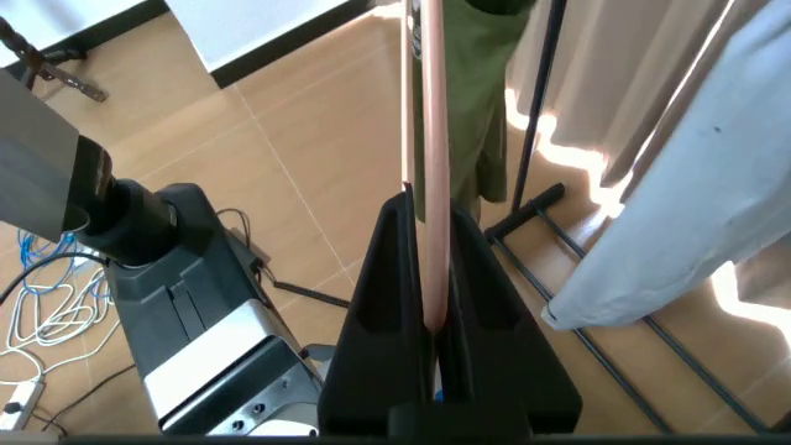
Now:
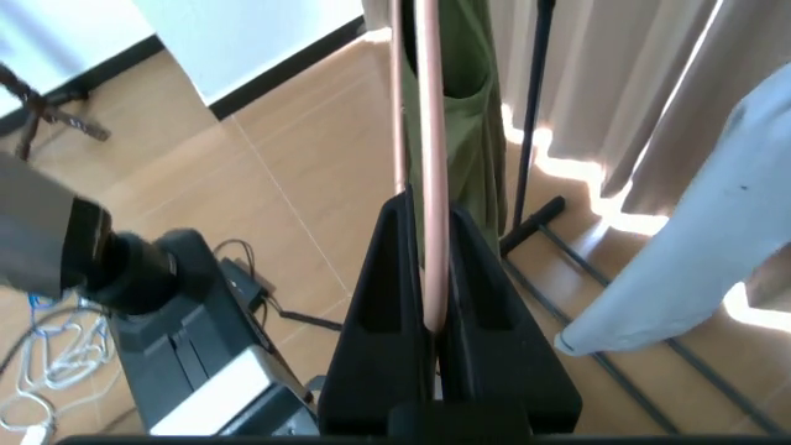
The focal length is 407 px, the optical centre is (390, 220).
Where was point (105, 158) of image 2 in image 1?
[102, 119]
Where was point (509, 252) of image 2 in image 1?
[506, 236]
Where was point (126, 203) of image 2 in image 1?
[123, 165]
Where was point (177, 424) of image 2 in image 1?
[172, 372]
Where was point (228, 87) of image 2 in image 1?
[231, 54]
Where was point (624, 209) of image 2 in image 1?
[623, 199]
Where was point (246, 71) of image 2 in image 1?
[251, 39]
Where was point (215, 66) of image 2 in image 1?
[220, 31]
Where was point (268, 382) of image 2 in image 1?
[265, 335]
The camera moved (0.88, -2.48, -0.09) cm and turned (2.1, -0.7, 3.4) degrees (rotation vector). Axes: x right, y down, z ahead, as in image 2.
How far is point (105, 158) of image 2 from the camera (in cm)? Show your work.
Same point in image 1: (102, 119)
Lens distortion: small
Corrected for the turn = (102, 119) rotated by (-2.1, 0.7, -3.4) degrees = (107, 152)
Disparity in y = 152 - 158 = -6 px, too small to triangulate
Depth: about 202.6 cm
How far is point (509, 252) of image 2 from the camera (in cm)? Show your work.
Same point in image 1: (506, 236)
Lens distortion: small
Corrected for the turn = (506, 236) rotated by (-2.1, 0.7, -3.4) degrees = (513, 244)
Disparity in y = 244 - 252 = -8 px, too small to triangulate
Depth: about 120.0 cm
